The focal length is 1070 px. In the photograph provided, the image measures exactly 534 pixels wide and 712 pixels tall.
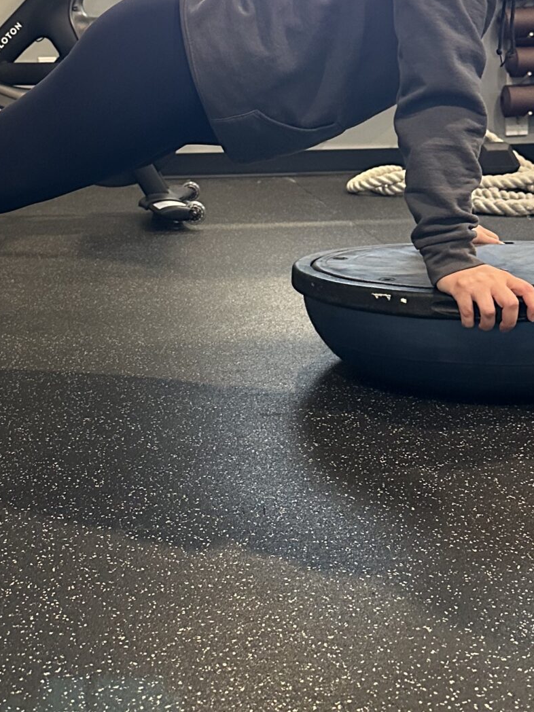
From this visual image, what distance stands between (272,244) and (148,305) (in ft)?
2.27

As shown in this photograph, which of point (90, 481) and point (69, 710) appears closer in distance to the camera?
point (69, 710)

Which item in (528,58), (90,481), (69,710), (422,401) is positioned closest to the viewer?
(69,710)

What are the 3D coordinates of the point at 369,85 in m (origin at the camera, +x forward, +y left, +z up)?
(1.53, -0.15, 0.39)

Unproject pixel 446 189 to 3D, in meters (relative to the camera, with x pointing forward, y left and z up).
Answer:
(1.42, -0.24, 0.22)

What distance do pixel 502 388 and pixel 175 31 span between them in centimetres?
71

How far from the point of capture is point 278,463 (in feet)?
4.70

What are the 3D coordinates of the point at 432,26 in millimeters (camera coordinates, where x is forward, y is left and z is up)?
(1374, -214, 429)

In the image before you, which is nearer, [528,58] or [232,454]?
[232,454]

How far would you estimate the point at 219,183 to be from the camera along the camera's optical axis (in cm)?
413

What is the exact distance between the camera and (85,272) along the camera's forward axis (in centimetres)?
262

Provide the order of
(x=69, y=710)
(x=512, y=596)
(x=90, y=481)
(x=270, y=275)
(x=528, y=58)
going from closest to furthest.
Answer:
(x=69, y=710)
(x=512, y=596)
(x=90, y=481)
(x=270, y=275)
(x=528, y=58)

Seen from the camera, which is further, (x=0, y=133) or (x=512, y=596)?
(x=0, y=133)

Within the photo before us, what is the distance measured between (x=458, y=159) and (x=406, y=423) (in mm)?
392

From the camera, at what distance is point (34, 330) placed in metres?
2.11

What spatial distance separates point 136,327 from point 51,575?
1035 mm

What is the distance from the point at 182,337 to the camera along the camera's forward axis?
6.68ft

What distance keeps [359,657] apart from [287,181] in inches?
132

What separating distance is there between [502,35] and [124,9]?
9.86 ft

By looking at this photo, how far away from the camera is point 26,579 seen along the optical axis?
112 cm

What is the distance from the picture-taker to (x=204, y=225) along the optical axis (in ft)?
10.6

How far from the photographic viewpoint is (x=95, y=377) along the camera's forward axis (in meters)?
1.81

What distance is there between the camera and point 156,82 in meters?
1.50
